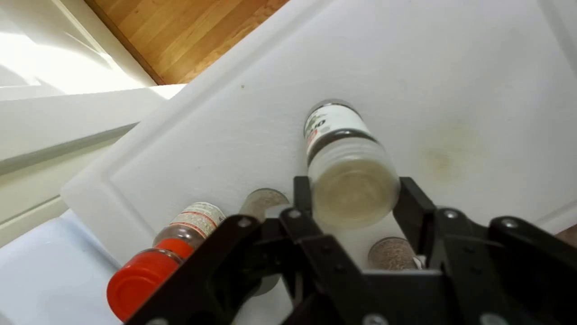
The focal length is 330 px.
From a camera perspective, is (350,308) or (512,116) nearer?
(350,308)

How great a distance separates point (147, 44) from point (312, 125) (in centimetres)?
123.0

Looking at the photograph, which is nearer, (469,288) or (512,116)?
(469,288)

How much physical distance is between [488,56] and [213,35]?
1.127 meters

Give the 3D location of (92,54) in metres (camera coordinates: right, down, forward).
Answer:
(-0.622, -0.342, 1.039)

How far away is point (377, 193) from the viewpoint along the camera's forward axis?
0.539ft

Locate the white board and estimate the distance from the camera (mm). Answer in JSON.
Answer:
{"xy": [253, 118], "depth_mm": 280}

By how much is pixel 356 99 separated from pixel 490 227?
16.5 cm

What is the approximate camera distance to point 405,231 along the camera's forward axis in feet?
0.504

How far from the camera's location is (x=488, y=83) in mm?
256

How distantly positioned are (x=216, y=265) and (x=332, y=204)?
0.084 m

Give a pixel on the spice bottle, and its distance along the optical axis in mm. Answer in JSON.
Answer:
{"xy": [336, 121], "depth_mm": 210}

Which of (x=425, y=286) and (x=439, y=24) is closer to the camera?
(x=425, y=286)

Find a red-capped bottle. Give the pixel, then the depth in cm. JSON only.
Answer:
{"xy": [139, 280], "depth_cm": 19.8}

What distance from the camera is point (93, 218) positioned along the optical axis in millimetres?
322

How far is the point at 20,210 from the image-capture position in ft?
1.379

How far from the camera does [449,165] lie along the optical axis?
27.6 centimetres

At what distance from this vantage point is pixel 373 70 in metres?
0.260

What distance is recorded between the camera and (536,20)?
242 mm

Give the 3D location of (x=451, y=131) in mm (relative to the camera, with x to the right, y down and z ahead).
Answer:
(131, -26, 268)
